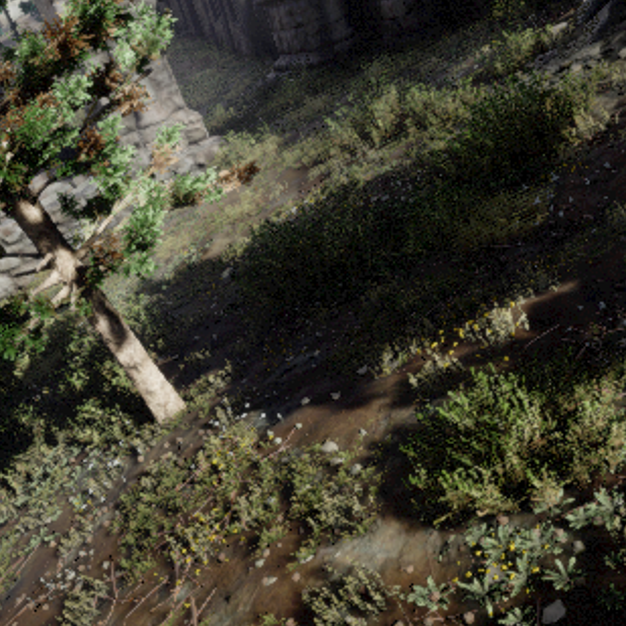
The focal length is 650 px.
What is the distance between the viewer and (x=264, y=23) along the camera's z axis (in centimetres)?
2433

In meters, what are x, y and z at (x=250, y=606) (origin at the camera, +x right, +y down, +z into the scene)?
(-0.44, 2.05, 4.23)

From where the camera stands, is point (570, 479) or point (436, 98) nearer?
point (570, 479)

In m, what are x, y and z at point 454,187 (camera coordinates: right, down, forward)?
(1.81, -1.51, 8.62)

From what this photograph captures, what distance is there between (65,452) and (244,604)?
5.13 meters

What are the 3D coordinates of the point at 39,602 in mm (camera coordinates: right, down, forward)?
(-2594, 2757, 5786)

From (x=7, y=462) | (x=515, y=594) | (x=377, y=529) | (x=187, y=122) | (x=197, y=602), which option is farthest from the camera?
(x=187, y=122)

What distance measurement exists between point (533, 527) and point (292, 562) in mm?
1698

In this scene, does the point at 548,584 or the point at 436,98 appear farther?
the point at 436,98

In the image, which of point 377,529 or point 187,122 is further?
point 187,122

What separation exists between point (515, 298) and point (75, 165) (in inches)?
152

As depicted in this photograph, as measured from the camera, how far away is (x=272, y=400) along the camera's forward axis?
6.58m

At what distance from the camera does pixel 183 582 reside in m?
4.79

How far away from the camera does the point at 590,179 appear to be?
686 centimetres

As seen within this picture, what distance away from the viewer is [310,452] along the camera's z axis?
530 centimetres

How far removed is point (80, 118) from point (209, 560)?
25827 millimetres

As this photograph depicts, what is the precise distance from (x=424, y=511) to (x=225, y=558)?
5.20 ft

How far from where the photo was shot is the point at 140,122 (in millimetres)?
17544

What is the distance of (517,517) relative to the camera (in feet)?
12.7

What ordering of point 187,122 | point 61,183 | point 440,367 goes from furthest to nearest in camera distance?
point 61,183, point 187,122, point 440,367

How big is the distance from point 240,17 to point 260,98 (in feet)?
23.1

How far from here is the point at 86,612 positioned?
521 centimetres

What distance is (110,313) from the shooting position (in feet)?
22.6
